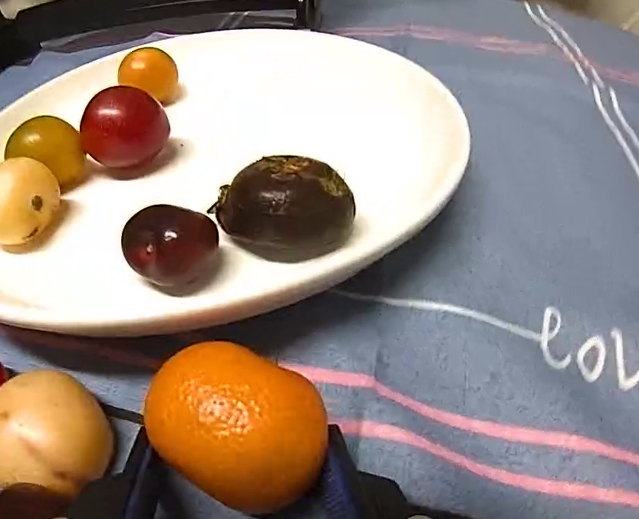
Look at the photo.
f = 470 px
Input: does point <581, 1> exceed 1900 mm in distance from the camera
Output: No.
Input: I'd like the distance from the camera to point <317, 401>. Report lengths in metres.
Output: 0.105 m.
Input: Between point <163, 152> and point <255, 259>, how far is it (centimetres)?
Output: 10.0 cm.
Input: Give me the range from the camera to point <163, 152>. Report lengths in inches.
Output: 8.9 in.
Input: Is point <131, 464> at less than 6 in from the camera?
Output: Yes.
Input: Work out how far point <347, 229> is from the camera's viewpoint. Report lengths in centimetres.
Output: 16.0 cm.
